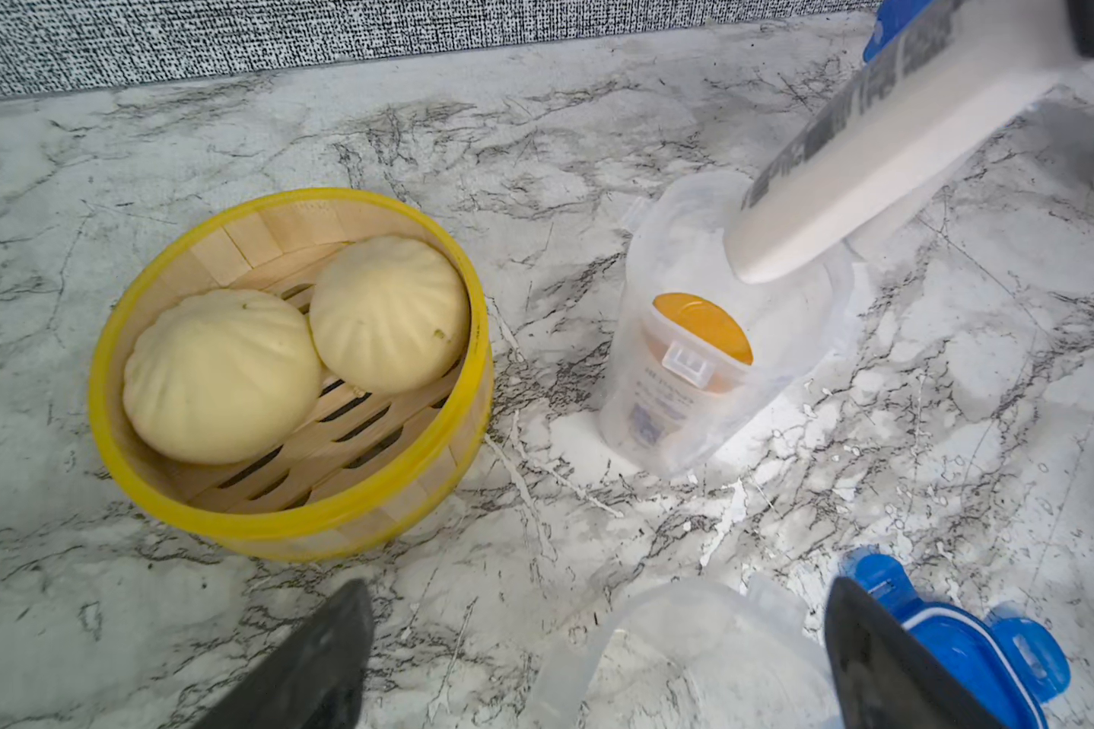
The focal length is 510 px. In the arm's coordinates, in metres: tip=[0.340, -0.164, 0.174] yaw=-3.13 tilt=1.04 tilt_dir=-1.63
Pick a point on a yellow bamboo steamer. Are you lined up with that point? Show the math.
Yellow bamboo steamer: at (335, 505)
Where the gripper would land, going straight down: (543, 633)
Gap right in the image ≈ -0.083 m
Gap up in the image ≈ 0.037 m
Image right, in the arm's axes = (cos(yaw), sin(yaw)) = (cos(-3.13), sin(-3.13)) = (-1.000, -0.012)
Image up, in the arm's axes = (-sin(yaw), cos(yaw)) = (0.012, -1.000)
Move = gap right · image right + gap up · image up = -0.083 · (-1.000, -0.012) + 0.037 · (0.012, -1.000) = (0.083, -0.036) m
New position = tip + move = (0.340, -0.164) + (0.083, -0.036) = (0.423, -0.200) m
Distance to move = √(0.083² + (-0.036)²) = 0.090 m
Lined up (within 0.02 m)? 0.090 ≥ 0.02, so no
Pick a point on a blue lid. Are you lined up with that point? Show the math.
Blue lid: at (1005, 657)
Where the gripper would land, going straight down: (543, 633)
Gap right in the image ≈ 0.219 m
Gap up in the image ≈ -0.009 m
Image right, in the arm's axes = (cos(yaw), sin(yaw)) = (cos(-3.13), sin(-3.13)) = (-1.000, -0.012)
Image up, in the arm's axes = (-sin(yaw), cos(yaw)) = (0.012, -1.000)
Move = gap right · image right + gap up · image up = 0.219 · (-1.000, -0.012) + (-0.009) · (0.012, -1.000) = (-0.219, 0.006) m
New position = tip + move = (0.340, -0.164) + (-0.219, 0.006) = (0.121, -0.158) m
Distance to move = √((-0.219)² + 0.006²) = 0.219 m
Lined up (within 0.02 m)? 0.219 ≥ 0.02, so no
